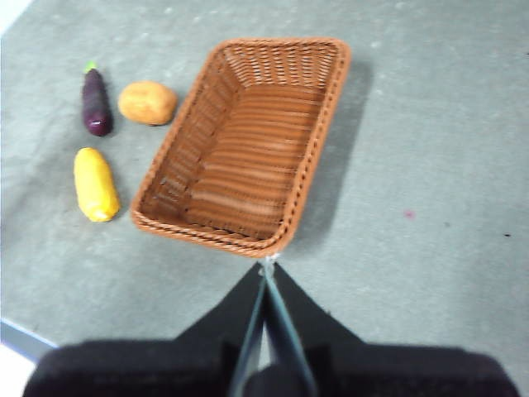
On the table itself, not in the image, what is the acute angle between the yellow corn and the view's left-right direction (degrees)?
Roughly 66 degrees.
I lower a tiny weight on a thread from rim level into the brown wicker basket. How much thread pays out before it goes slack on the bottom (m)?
Roughly 0.058 m.
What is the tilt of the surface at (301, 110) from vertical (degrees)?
Roughly 88 degrees.
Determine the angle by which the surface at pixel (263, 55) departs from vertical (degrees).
Roughly 10 degrees.
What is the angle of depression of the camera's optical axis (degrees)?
Roughly 57 degrees.
